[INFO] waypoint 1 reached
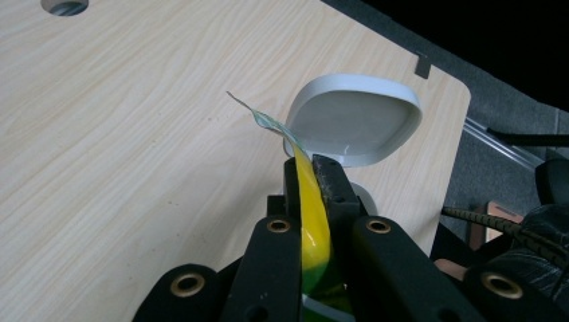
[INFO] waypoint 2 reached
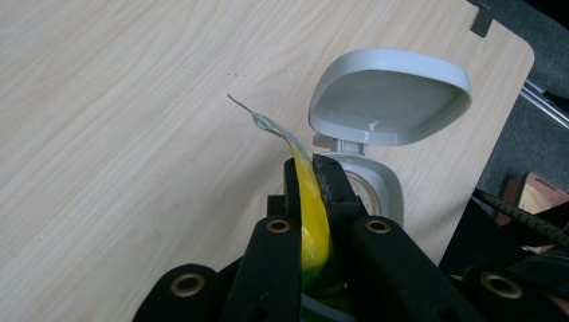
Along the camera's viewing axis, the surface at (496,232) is 40.9 cm out.
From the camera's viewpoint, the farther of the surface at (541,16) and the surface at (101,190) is the surface at (541,16).
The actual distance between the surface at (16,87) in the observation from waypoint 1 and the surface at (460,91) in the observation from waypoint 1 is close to 55.0 cm.
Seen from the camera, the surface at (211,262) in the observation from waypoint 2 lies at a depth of 25.8 cm.
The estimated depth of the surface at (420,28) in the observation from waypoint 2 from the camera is 35.7 cm.
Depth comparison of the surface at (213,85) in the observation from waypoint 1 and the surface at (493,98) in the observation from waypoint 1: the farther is the surface at (493,98) in the observation from waypoint 1.
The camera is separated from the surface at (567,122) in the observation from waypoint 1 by 140.0 cm.
